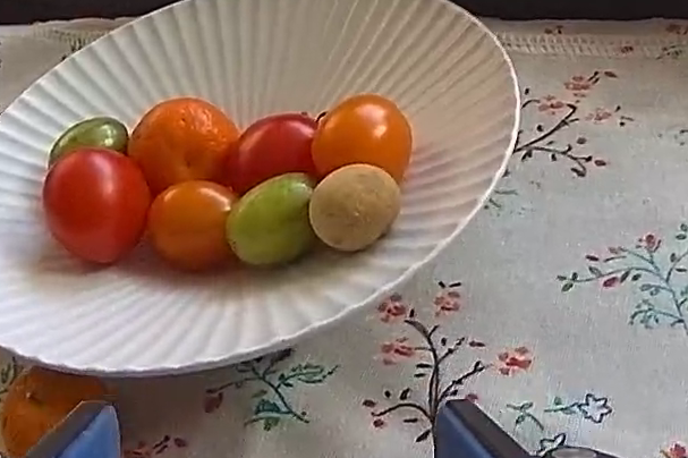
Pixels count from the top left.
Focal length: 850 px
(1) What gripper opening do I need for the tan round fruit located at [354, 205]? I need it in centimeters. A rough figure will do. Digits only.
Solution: 3
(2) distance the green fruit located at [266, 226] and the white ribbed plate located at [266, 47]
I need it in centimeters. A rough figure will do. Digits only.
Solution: 12
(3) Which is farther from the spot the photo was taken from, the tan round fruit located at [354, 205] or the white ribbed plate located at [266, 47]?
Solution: white ribbed plate
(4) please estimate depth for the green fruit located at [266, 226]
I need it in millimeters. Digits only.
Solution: 267
